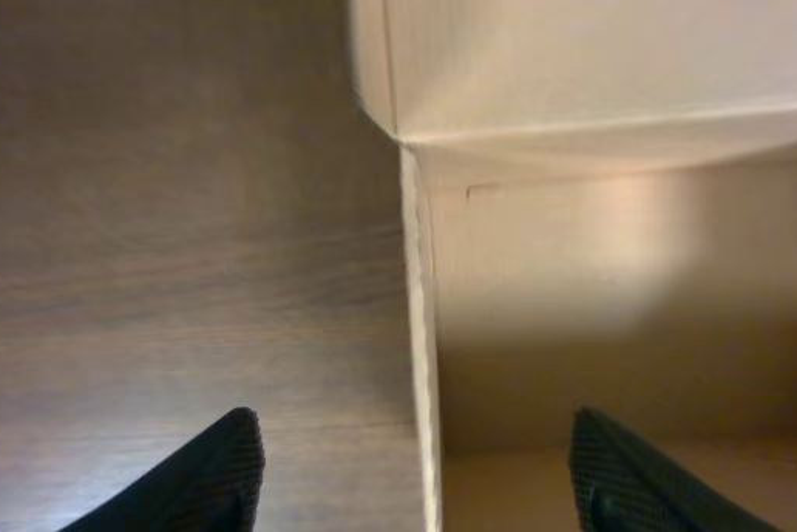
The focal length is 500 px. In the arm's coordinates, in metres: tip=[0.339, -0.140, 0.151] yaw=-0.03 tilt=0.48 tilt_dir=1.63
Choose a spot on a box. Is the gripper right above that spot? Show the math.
Box: pixel (649, 129)
Spot straight below the gripper: (435, 329)
Offset right in the picture ≈ 0.069 m
Offset up in the picture ≈ 0.076 m
Picture right, in the arm's axes = (cos(yaw), sin(yaw)) = (cos(-0.03), sin(-0.03)) = (1.000, -0.030)
Picture up, in the arm's axes = (-sin(yaw), cos(yaw)) = (0.030, 1.000)
Move = offset right · picture right + offset up · picture up = 0.069 · (1.000, -0.030) + 0.076 · (0.030, 1.000) = (0.071, 0.074) m
Target = tip + move = (0.339, -0.140) + (0.071, 0.074) = (0.410, -0.066) m
Distance to move = √(0.071² + 0.074²) = 0.103 m
Lined up (within 0.02 m)? 0.103 ≥ 0.02, so no
